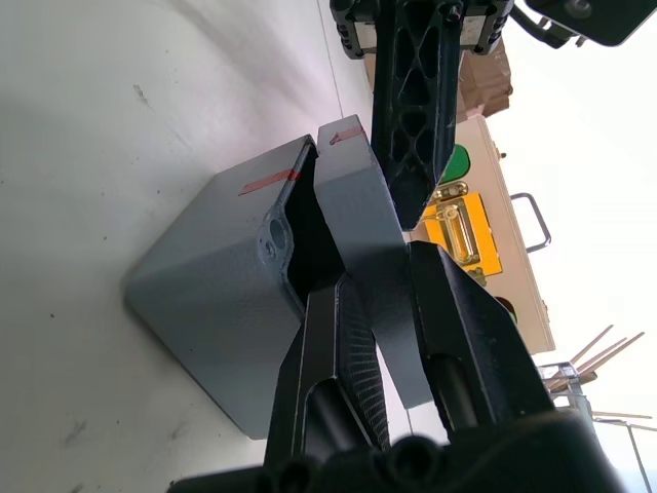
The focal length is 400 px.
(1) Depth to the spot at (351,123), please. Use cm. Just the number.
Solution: 12.4
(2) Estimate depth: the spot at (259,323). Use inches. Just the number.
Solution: 4.0
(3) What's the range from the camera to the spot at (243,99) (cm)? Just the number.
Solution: 18.6
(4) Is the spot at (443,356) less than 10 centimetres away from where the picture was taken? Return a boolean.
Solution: true
